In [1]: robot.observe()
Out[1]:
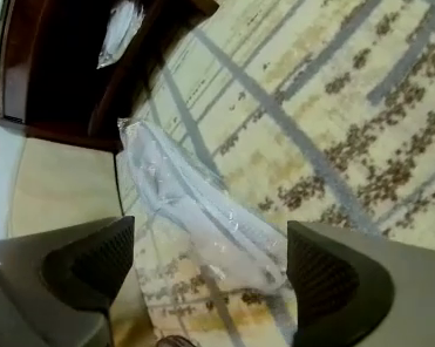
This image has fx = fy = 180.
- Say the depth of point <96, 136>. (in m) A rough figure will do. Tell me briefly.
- 0.45 m or so.
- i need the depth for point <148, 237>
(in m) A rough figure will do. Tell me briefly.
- About 0.38 m.
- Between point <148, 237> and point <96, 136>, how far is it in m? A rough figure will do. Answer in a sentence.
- I'd say 0.33 m.
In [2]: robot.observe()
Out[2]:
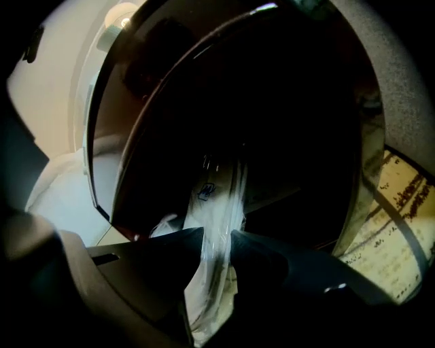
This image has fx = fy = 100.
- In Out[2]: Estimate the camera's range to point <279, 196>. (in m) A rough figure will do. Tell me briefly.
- About 0.16 m from the camera.
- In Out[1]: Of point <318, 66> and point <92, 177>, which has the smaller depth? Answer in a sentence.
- Point <318, 66> is nearer.
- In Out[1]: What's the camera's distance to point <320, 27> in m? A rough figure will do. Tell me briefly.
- Close to 0.15 m.
